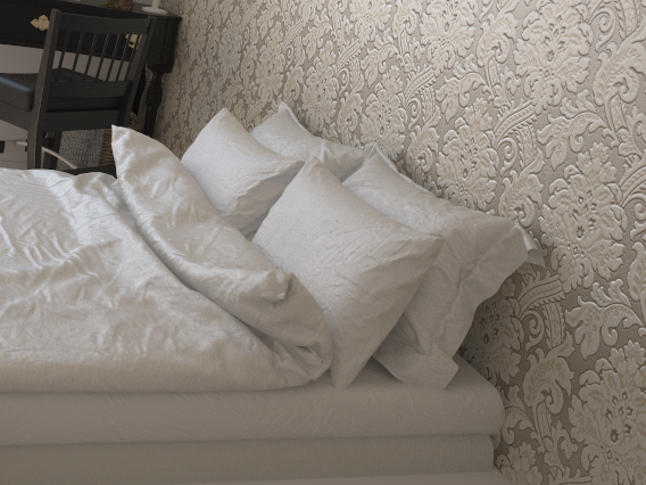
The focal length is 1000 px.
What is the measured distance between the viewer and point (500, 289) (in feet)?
6.75

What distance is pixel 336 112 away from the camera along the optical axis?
2702 mm

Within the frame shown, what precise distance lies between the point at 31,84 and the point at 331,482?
187cm

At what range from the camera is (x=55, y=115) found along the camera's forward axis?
3.20 metres

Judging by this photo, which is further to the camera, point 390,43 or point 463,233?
point 390,43

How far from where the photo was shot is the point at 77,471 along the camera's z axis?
167 cm

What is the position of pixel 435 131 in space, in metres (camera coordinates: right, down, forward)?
(0.25, -0.25, 2.28)

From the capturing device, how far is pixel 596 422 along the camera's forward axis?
182 centimetres

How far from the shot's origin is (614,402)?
1.78m

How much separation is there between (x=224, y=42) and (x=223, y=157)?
1.05 m

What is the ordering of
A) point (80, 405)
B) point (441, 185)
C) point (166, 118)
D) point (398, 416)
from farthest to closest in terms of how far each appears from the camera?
point (166, 118)
point (441, 185)
point (398, 416)
point (80, 405)

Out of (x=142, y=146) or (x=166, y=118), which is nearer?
(x=142, y=146)

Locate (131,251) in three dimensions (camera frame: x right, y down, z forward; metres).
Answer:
(-0.39, 0.02, 2.06)

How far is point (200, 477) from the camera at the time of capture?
1.77 metres

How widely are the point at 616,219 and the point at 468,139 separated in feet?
1.53

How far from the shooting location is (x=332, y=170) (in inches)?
97.0

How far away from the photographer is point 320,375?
1.82 meters

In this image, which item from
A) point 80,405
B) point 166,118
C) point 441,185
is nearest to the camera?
point 80,405

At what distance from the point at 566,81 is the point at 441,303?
0.48m

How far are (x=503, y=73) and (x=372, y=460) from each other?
2.62 ft

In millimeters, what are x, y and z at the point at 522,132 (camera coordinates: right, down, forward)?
(392, -217, 2006)

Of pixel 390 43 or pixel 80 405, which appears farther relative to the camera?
pixel 390 43

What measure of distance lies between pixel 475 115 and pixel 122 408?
96 cm
